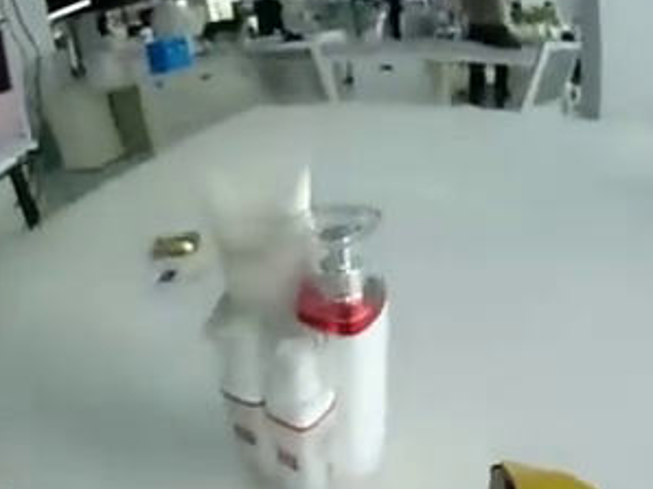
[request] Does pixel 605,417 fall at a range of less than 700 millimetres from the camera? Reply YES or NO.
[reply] YES
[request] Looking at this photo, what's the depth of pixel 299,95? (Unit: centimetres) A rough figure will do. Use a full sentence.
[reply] Looking through the camera, pixel 299,95 is about 221 centimetres away.
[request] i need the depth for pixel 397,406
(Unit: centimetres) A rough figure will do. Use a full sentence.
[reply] In this image, the depth of pixel 397,406 is roughly 32 centimetres.
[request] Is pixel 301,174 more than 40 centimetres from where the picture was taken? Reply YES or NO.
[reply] NO
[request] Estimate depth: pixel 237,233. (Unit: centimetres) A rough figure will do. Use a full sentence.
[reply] Pixel 237,233 sits 23 centimetres from the camera.
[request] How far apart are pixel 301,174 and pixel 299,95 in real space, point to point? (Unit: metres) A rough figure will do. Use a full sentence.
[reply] A straight line from pixel 301,174 to pixel 299,95 would be 2.12 metres long.
